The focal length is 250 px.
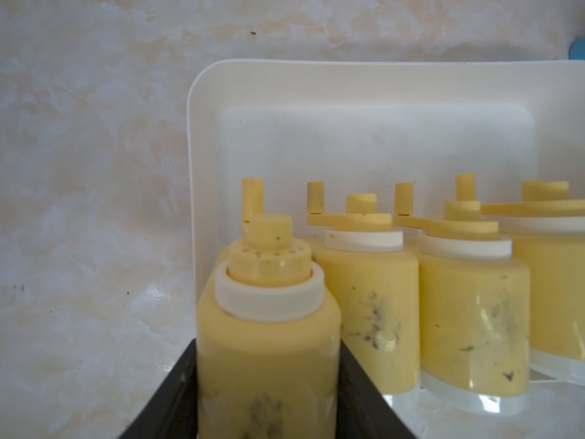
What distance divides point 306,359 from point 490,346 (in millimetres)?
85

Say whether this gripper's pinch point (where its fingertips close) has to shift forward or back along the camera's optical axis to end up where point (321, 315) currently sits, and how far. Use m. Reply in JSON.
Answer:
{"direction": "back", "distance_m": 0.019}

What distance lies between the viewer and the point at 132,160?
0.16 metres

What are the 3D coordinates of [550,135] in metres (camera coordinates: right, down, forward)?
(0.203, -0.062, 0.215)

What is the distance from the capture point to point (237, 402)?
0.218 feet

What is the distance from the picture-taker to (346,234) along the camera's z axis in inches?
4.27

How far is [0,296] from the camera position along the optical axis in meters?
0.15

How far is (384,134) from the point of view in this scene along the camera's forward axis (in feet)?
0.63

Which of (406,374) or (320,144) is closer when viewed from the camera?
(406,374)

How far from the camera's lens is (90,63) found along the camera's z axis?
15.8 centimetres

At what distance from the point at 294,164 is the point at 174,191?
0.291 ft

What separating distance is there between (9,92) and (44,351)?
0.17 meters

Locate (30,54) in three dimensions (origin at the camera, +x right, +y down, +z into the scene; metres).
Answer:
(-0.183, -0.108, 0.151)

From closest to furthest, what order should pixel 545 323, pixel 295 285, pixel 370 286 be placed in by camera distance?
pixel 295 285
pixel 370 286
pixel 545 323

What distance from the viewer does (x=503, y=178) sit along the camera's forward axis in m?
0.21

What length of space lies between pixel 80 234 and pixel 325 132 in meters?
0.19

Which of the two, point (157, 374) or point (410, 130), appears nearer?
point (157, 374)

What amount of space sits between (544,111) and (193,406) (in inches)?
11.73

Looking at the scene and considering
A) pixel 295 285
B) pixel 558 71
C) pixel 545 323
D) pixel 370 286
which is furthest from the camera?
pixel 558 71

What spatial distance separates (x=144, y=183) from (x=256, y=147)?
0.273 feet

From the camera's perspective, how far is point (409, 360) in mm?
103

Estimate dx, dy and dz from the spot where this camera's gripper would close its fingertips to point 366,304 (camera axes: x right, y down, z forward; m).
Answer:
(0.038, -0.018, 0.003)

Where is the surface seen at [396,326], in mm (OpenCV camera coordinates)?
(39, 38, 100)

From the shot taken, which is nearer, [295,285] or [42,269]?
[295,285]

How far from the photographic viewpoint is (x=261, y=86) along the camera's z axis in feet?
0.52

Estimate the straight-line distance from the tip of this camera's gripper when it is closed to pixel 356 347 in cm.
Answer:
3.4

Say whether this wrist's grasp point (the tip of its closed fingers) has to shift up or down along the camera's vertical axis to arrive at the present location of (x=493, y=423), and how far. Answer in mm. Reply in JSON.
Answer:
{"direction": "down", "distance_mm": 99}
